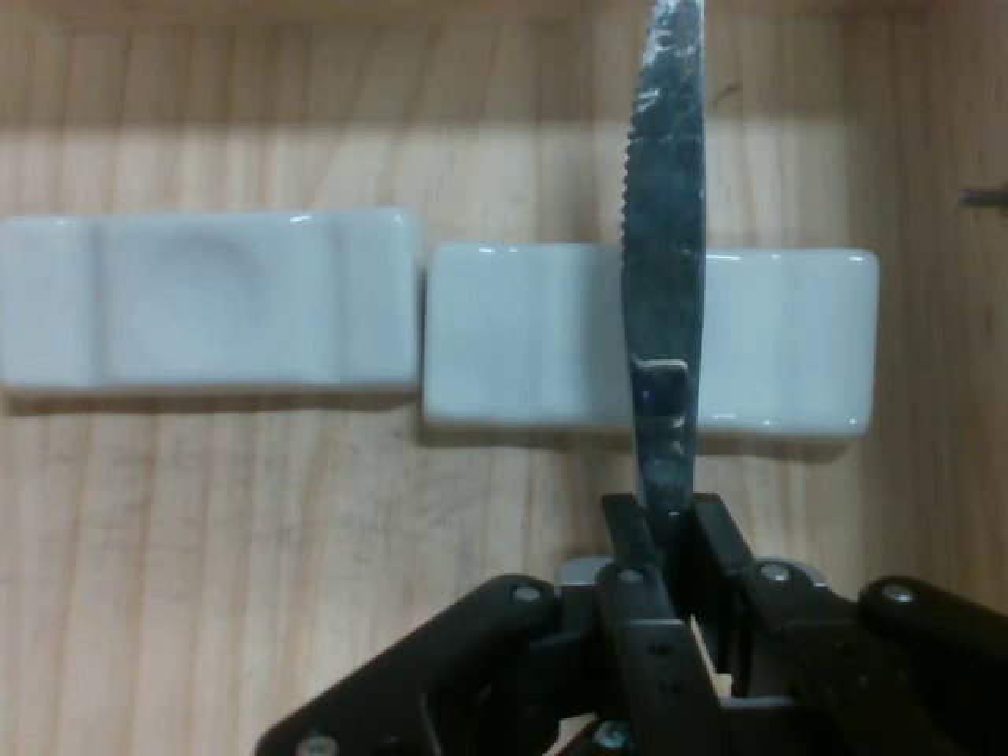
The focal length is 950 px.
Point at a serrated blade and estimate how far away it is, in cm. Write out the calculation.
Position in the image: (667, 203)
Edge pixels: (622, 272), (703, 272)
Apparent size = 703 − 622 = 81 px
Actual size ≈ 1.5 cm
Depth = focal length × actual size / apparent size = 950 × 1.5 / 81 = 17.6 cm
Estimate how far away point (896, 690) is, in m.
0.102
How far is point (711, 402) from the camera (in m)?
0.229
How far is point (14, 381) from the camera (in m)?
0.242
